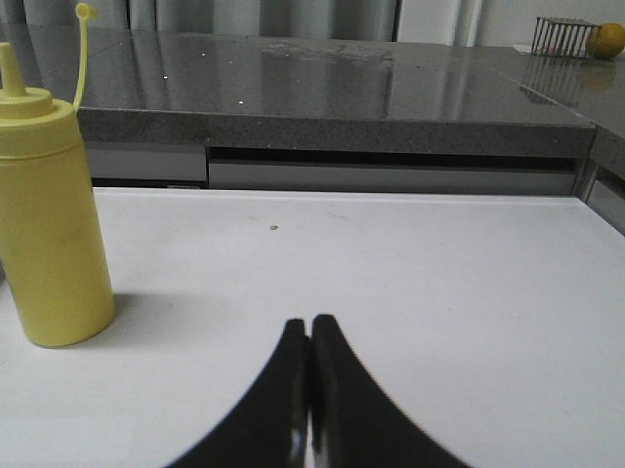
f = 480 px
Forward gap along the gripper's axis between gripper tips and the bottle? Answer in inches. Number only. 7.2
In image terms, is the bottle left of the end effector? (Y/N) Y.
